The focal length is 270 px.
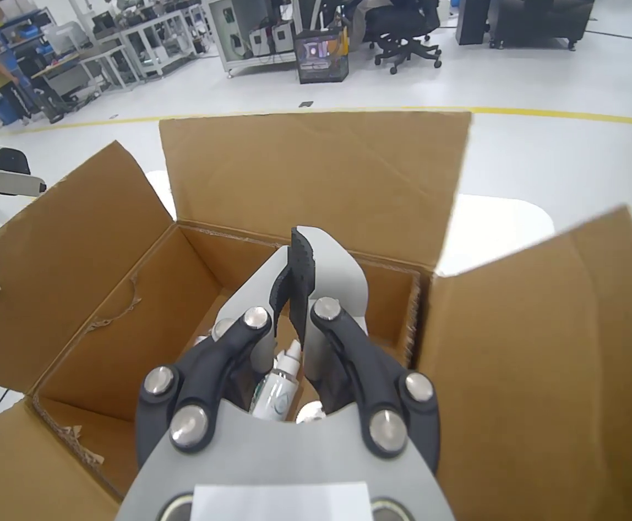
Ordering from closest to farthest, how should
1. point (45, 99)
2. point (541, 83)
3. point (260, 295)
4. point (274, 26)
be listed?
point (260, 295) < point (541, 83) < point (274, 26) < point (45, 99)

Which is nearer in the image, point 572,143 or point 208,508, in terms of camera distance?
point 208,508

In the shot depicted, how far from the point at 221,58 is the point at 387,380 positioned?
3891mm

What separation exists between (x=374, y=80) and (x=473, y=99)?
0.94 m

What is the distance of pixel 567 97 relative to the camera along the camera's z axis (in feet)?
5.50

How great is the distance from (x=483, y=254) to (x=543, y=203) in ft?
3.73

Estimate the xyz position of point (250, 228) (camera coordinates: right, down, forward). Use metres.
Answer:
(-0.072, -0.034, 0.279)

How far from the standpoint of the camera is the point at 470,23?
239.7 centimetres

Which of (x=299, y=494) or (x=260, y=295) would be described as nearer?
(x=299, y=494)

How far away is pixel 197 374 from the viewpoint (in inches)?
2.54

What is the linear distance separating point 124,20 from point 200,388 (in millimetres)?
5426

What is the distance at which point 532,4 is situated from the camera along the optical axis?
213.9 cm

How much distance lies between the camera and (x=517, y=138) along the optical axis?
151.4cm

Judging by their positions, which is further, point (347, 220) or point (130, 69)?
point (130, 69)

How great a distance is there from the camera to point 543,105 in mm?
1674

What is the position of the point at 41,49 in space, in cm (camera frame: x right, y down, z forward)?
(-415.5, -320.1, 315.6)

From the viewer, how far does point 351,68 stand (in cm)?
264.4

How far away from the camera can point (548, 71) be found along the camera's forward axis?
1.95m

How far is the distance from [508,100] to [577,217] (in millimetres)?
1175

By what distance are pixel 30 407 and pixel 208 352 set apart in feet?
0.89

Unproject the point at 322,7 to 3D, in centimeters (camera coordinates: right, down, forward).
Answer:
(7.5, -249.3, 237.2)

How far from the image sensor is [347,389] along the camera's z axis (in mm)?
75

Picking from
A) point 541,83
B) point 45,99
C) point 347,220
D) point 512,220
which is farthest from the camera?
point 45,99
